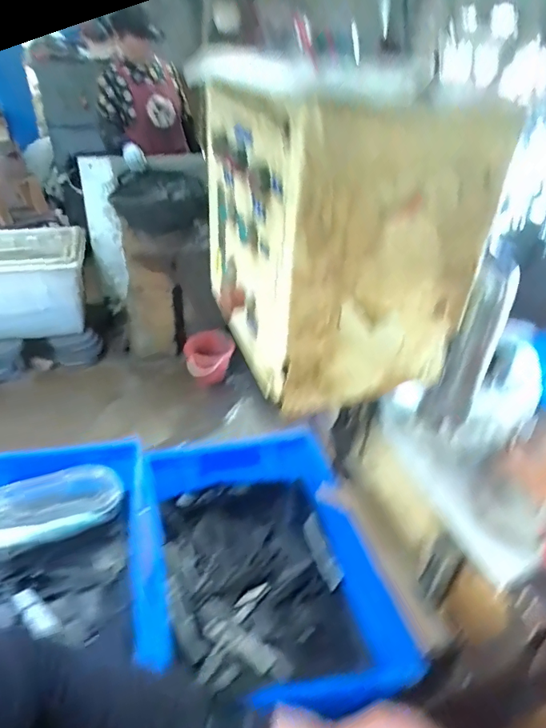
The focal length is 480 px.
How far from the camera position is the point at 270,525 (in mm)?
787

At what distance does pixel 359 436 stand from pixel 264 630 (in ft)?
1.015

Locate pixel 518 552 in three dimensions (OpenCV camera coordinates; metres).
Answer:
(0.259, 0.199, 0.505)

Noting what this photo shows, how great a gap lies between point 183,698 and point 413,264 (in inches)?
15.66

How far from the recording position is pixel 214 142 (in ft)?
1.760

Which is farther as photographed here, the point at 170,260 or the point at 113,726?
the point at 170,260

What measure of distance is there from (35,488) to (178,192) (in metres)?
1.689

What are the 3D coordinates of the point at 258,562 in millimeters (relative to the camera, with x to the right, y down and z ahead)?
(-22, 306, 737)

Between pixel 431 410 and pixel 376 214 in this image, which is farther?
pixel 431 410

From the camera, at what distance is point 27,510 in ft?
2.331

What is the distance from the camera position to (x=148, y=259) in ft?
6.529

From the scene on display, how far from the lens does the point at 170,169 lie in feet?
6.364

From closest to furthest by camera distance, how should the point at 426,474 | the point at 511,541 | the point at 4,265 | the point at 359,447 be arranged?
the point at 511,541, the point at 426,474, the point at 359,447, the point at 4,265

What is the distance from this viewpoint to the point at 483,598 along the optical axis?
0.541 meters

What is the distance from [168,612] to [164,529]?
4.80 inches

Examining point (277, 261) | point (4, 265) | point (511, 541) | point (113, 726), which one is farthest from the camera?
point (4, 265)

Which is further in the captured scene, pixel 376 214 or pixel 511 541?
pixel 511 541

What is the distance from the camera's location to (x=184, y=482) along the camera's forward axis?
84.4 centimetres

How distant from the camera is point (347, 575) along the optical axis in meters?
0.720

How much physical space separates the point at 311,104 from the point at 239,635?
637mm

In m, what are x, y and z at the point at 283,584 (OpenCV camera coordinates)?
(0.016, 0.330, 0.715)

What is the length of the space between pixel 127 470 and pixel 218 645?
337mm

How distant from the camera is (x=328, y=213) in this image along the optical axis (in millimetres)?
375
